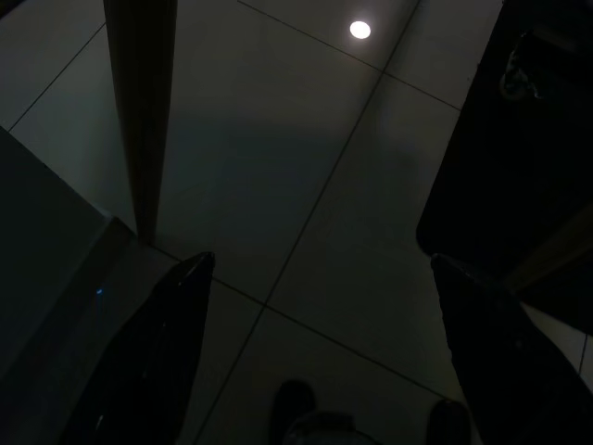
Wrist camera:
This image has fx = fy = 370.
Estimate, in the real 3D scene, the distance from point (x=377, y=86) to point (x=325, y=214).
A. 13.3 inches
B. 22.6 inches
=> A
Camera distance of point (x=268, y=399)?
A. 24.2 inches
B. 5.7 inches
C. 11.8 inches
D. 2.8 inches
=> A
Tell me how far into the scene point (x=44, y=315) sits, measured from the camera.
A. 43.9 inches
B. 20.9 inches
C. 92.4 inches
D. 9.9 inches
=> B
